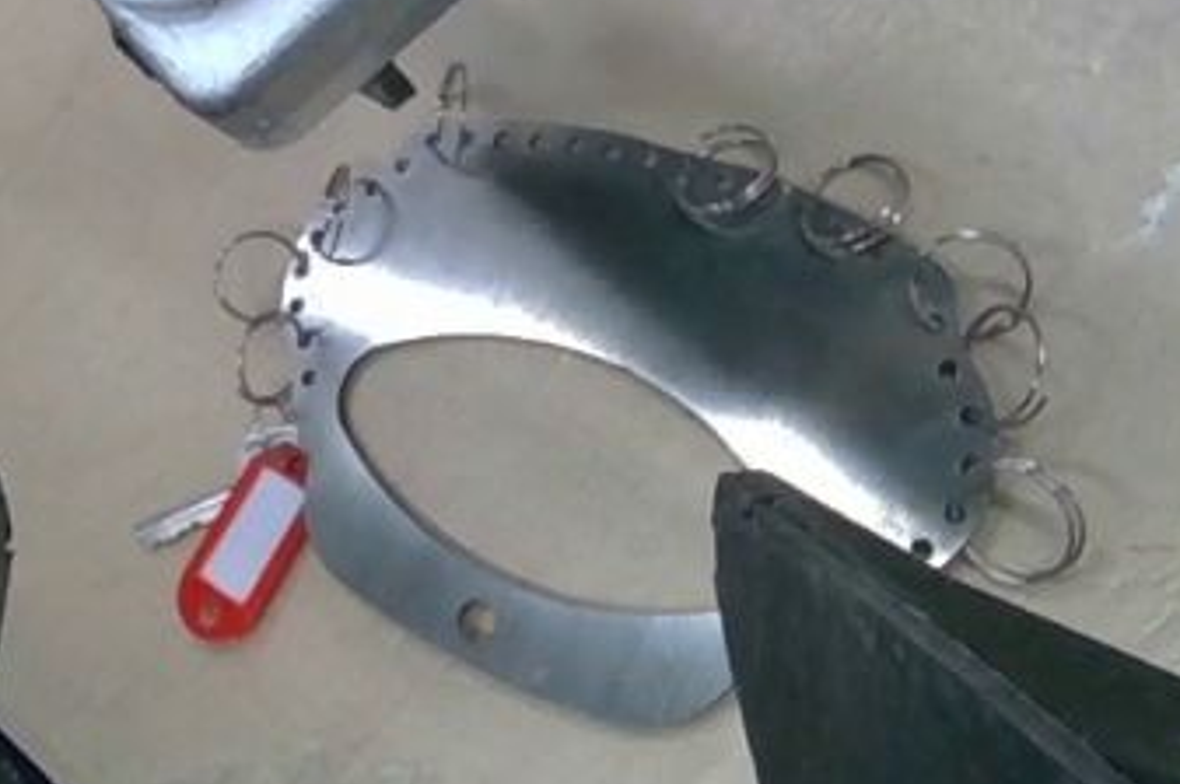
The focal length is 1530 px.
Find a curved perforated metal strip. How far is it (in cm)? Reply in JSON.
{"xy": [512, 236], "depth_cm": 35.3}
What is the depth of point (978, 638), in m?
0.094
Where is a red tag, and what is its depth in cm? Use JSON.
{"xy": [236, 572], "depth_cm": 35.6}
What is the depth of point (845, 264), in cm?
30.9
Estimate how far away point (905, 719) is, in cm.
9.9
